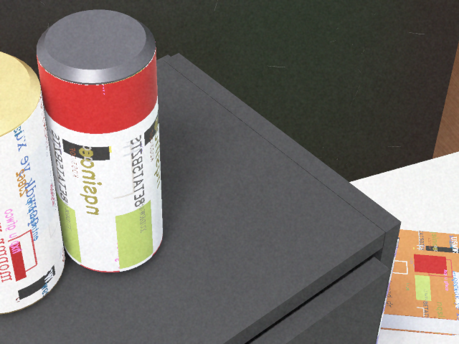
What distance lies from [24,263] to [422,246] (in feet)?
2.323

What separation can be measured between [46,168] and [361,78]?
1.141m

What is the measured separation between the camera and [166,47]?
1360mm

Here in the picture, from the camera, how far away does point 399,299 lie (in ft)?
3.444

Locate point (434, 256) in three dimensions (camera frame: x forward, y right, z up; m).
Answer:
(1.095, 0.228, -0.094)

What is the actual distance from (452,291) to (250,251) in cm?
58.4

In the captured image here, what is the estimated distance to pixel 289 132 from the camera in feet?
5.152

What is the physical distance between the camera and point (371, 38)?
1500 millimetres

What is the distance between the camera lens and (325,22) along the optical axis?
4.731 feet

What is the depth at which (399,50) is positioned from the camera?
1.542 meters

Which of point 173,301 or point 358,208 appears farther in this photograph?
point 358,208

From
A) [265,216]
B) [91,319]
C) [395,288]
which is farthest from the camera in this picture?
[395,288]

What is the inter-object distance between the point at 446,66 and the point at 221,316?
1195mm

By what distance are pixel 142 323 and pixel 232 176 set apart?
11.5cm

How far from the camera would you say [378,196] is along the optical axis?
47.22 inches

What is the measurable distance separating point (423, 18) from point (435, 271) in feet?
1.843

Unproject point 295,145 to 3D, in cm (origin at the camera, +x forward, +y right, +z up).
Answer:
(58.9, 4.0, 1.6)

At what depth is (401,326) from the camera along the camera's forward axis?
1050mm

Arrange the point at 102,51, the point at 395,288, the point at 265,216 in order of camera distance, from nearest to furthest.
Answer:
the point at 102,51 → the point at 265,216 → the point at 395,288

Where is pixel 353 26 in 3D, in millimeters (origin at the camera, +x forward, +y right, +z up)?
(1469, 185, 217)

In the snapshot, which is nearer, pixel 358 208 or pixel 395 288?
pixel 358 208

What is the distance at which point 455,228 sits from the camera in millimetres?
1162

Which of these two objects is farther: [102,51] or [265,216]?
[265,216]
